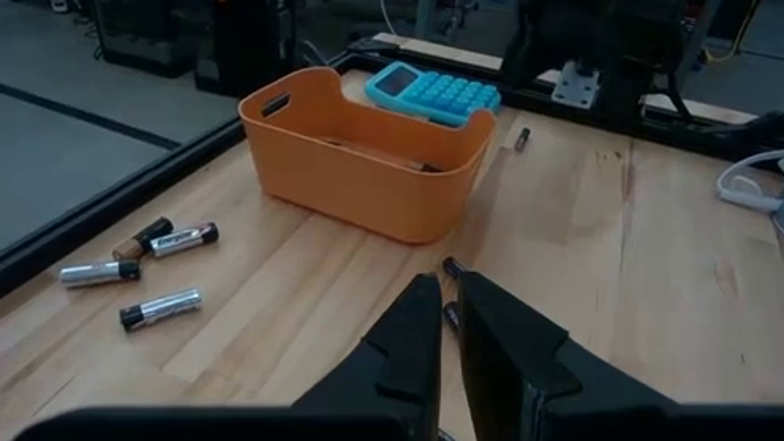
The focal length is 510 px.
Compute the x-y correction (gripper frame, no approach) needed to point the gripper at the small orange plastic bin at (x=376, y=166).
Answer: left 1.0 in and down 1.8 in
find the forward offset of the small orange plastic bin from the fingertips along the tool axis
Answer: approximately 10.6 in
